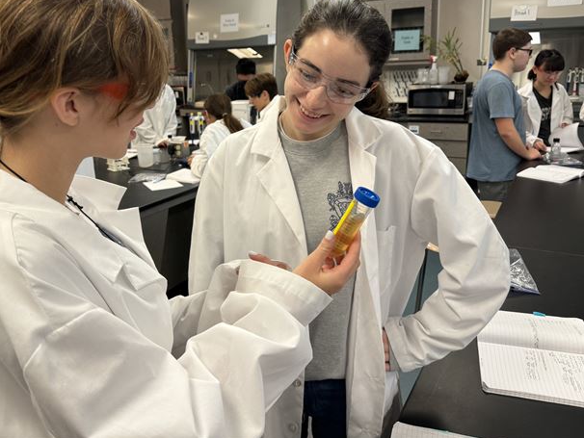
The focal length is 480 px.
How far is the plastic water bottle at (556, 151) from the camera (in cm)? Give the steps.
Edge pixels: (556, 137), (556, 162)
Real size ≈ 16.0 cm
Size in pixels = 162 - 137 = 25 px
Depth = focal length * real size / size in pixels = 480 * 16.0 / 25 = 307.2 cm
